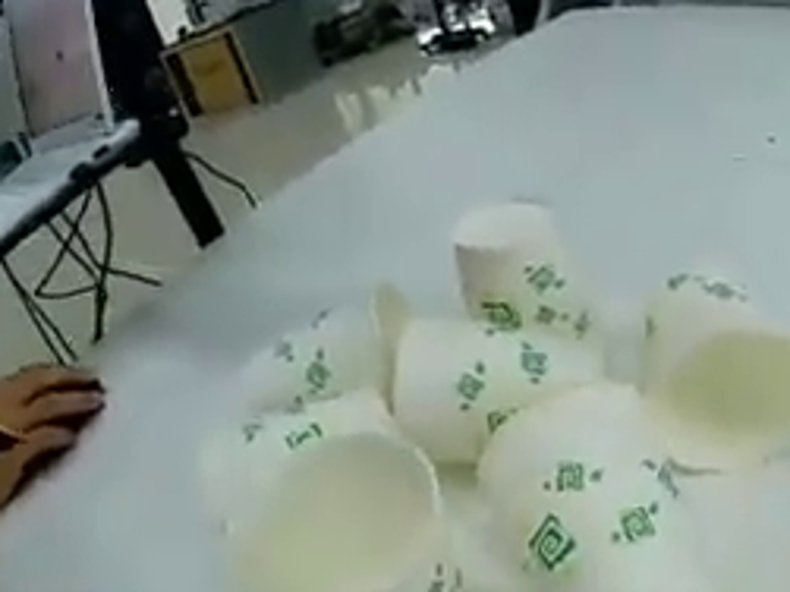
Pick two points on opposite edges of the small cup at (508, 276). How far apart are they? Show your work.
Physical size ~ 5.6 cm
Edge pixels: (460, 285), (574, 265)
Size in pixels = sqrt((574 - 460)**2 + (285 - 265)**2) = 116 px
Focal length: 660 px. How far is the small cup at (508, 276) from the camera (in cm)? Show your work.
Depth = focal length * physical size / size in pixels = 660 * 5.6 / 116 = 31.9 cm
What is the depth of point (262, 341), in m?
0.459
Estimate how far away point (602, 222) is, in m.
0.452
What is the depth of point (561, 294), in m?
0.308
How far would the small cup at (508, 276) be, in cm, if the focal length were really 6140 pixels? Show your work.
Depth = focal length * physical size / size in pixels = 6140 * 5.6 / 116 = 296.4 cm
